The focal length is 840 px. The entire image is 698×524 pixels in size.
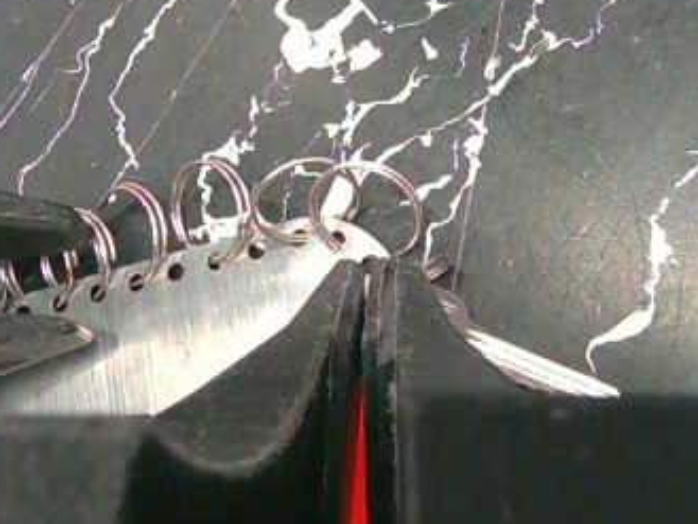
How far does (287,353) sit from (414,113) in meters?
0.095

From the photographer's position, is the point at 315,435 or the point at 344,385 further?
the point at 344,385

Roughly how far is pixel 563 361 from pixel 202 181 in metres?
0.091

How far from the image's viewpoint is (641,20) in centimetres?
16.8

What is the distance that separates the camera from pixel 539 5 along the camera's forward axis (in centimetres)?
17.5

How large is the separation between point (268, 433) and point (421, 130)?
0.383ft

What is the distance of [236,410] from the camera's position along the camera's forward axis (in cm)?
8.2

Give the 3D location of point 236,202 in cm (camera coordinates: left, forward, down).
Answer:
(2.5, 19.2, -1.4)

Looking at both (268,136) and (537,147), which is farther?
(268,136)

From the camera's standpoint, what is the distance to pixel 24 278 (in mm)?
206

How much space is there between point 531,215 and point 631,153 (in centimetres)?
2.4

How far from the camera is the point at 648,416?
0.034 meters

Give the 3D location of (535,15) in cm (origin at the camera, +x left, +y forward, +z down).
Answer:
(-4.1, 17.5, -5.3)

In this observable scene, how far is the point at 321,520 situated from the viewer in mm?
87

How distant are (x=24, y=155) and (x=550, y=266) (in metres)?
0.134

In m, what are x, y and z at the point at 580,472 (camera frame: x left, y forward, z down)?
(-0.009, 0.033, 0.008)

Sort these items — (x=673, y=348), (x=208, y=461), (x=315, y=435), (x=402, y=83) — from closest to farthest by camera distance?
1. (x=208, y=461)
2. (x=315, y=435)
3. (x=673, y=348)
4. (x=402, y=83)

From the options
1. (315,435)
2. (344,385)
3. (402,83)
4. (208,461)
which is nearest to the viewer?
(208,461)

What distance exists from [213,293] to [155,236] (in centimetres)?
2.0

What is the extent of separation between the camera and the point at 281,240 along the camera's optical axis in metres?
0.184

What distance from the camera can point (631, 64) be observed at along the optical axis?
167 millimetres

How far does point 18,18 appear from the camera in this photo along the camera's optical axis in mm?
222

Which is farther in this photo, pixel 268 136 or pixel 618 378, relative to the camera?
pixel 268 136
